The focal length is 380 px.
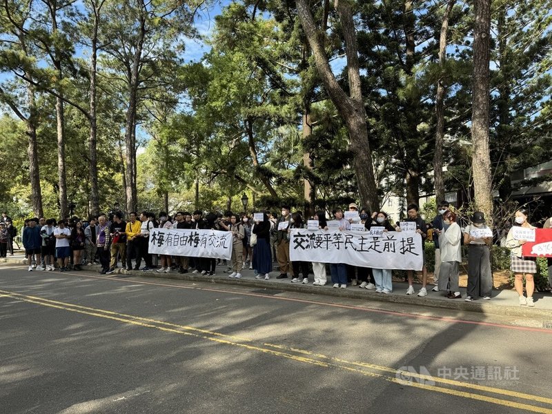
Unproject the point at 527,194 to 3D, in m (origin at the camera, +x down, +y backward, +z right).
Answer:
(-0.81, -24.19, 15.91)

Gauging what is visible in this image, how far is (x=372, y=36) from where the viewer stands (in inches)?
653

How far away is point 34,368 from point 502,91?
69.9 ft

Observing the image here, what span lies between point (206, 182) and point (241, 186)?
414 cm

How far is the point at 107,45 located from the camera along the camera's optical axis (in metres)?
23.0

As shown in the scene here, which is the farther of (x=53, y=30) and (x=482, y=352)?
(x=53, y=30)

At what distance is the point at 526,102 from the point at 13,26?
2543cm

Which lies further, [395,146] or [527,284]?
[395,146]

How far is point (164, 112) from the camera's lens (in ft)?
104

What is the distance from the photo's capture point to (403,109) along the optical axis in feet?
56.0

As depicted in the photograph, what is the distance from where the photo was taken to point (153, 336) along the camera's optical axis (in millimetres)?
5488

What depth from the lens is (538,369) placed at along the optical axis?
4207 millimetres

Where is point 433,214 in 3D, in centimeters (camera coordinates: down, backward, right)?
(32, -1531, 632)

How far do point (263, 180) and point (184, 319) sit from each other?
12478 mm

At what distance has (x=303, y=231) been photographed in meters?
9.75

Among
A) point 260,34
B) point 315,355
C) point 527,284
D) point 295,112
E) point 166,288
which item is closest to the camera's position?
point 315,355

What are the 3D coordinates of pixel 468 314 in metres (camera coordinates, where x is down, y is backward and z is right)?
(1.88, -6.70, 3.37)

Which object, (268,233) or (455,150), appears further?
(455,150)

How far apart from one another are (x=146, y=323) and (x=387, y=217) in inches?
235

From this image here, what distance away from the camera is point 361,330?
5746mm

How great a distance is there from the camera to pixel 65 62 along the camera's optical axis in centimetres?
1842

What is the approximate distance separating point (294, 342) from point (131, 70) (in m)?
25.5

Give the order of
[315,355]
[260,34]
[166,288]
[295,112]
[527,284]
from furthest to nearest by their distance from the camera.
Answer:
[260,34] → [295,112] → [166,288] → [527,284] → [315,355]
